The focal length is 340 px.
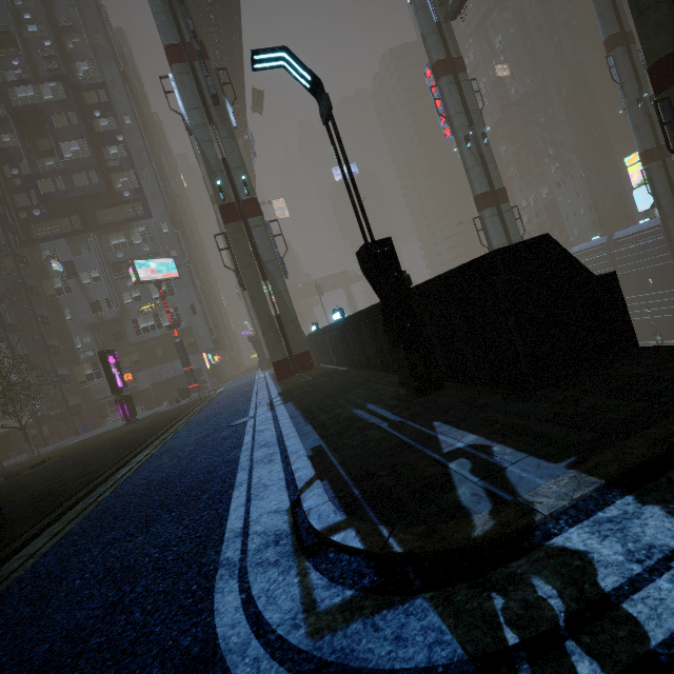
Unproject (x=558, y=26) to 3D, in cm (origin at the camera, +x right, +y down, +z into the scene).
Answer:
(3830, -5358, 5822)

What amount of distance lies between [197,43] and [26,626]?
24.1m

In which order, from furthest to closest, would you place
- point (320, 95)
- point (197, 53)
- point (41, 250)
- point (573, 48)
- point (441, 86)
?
point (573, 48), point (41, 250), point (441, 86), point (197, 53), point (320, 95)

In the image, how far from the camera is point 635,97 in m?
25.6

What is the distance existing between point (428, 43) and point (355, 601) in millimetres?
29302

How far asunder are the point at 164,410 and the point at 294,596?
27.2 m

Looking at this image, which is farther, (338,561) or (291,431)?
(291,431)

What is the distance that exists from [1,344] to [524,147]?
85371 millimetres

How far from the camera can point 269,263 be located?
736 inches

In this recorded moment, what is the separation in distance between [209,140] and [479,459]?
68.8 ft

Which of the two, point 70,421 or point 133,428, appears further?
point 70,421

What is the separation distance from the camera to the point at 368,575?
2.35m

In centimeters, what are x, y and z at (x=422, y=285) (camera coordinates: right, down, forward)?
(167, -99, 655)

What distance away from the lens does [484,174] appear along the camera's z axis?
2216 centimetres

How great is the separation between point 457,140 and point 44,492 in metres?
26.8

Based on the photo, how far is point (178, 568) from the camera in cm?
321

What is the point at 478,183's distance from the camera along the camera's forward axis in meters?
22.0

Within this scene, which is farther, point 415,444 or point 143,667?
point 415,444

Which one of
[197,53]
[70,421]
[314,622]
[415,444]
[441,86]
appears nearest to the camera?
[314,622]

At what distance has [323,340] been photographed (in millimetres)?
16938

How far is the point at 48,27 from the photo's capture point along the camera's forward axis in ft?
108

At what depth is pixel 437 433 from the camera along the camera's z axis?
430 centimetres

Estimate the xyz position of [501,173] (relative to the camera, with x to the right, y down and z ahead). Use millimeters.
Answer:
(34723, -34502, 71000)
